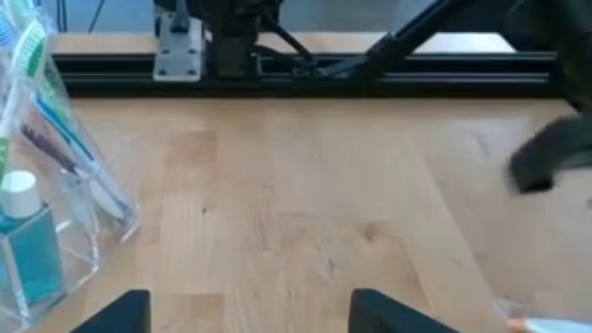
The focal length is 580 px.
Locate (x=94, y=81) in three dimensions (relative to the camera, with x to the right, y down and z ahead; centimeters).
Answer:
(-21.5, -9.1, 60.2)

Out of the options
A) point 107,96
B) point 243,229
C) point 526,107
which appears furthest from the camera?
point 526,107

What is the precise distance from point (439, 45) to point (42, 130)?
526 mm

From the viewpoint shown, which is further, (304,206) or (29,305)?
(304,206)

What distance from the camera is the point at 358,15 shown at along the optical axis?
3187 millimetres

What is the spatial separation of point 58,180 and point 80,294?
8.1cm

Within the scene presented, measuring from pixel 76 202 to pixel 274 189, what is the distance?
0.587 feet

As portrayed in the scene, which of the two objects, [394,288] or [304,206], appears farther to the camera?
[304,206]

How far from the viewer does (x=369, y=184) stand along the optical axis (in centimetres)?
51.8

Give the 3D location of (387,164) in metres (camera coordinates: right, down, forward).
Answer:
(0.079, -0.001, 0.548)

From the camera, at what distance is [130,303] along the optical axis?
94 mm

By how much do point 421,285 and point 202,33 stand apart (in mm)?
380

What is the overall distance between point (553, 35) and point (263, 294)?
0.24 metres

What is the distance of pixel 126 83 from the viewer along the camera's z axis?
0.60 m

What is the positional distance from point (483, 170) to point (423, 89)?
0.14m

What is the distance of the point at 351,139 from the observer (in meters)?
0.58

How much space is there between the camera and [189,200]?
477 mm

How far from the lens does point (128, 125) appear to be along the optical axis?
566mm

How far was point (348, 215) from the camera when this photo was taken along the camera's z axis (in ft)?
1.58

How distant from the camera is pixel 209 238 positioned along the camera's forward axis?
0.44 metres

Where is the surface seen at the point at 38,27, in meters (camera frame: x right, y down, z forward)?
(-0.138, -0.075, 0.299)

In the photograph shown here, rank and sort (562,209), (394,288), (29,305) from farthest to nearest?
(562,209)
(394,288)
(29,305)

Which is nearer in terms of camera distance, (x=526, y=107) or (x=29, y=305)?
(x=29, y=305)
